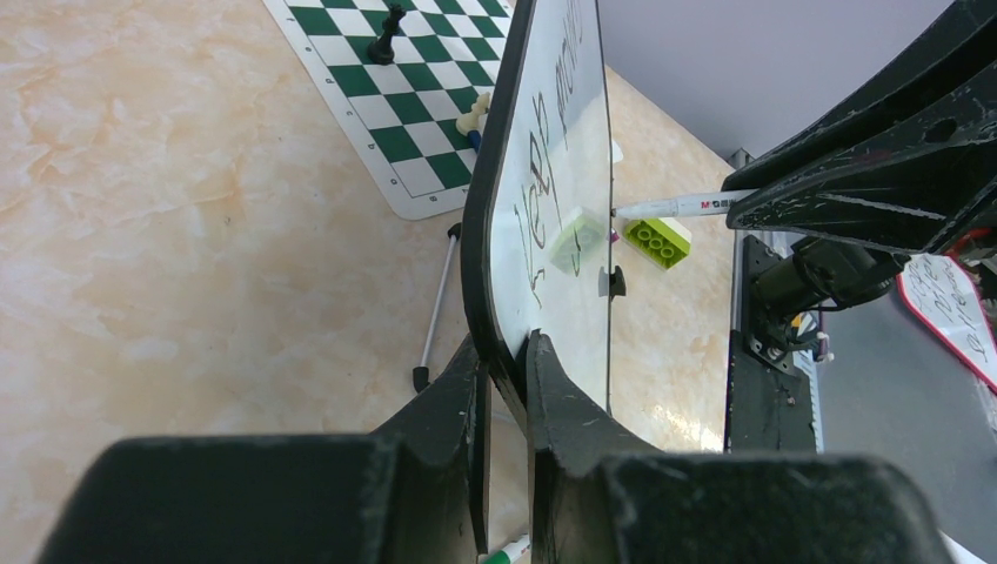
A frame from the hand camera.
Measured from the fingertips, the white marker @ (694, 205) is 5 in away.
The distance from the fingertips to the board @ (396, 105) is 15 in.
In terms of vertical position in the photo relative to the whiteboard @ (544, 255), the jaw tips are further down.
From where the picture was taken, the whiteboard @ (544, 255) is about 7 in away.
